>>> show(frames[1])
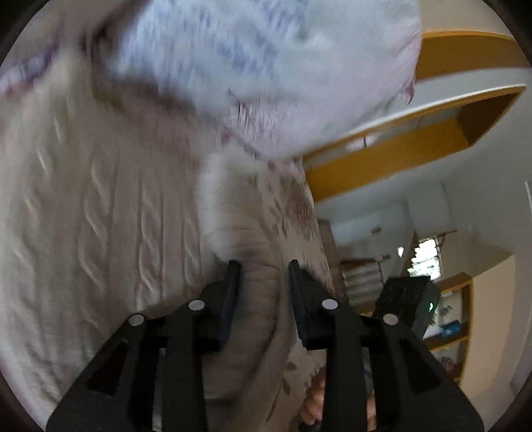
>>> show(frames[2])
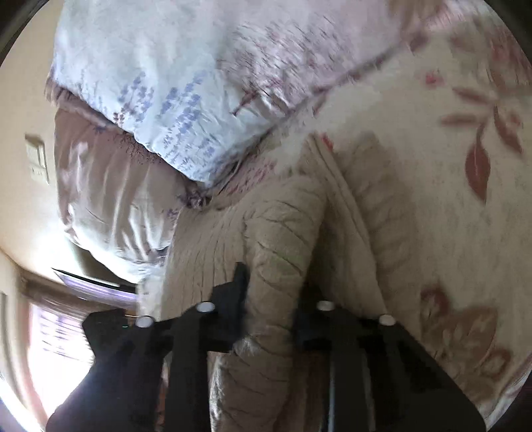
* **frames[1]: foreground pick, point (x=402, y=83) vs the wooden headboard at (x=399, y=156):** point (x=402, y=83)
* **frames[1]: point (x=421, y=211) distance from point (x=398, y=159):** 129.5 in
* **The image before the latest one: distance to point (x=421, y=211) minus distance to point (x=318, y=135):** 127.0 in
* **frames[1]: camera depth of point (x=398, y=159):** 52.3 in
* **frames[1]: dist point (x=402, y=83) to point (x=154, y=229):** 17.0 in
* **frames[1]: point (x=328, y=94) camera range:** 8.8 in
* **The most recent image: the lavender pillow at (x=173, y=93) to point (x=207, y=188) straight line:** 6.0 in
